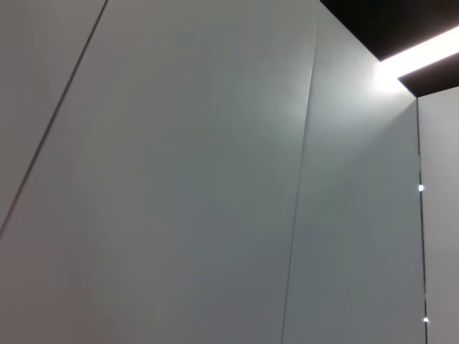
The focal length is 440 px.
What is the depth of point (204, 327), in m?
0.55
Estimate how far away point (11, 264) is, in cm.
41.7
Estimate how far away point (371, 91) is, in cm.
100.7
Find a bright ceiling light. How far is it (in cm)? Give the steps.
Location: (416, 60)
Edges: (416, 45), (425, 66)
Span in the image = √((425 − 416)² + (66 − 45)²) = 23 px
True span ≈ 12.1 cm
Depth = focal length × true span ÷ span in the image = 440 × 12.1 ÷ 23 = 231.5 cm
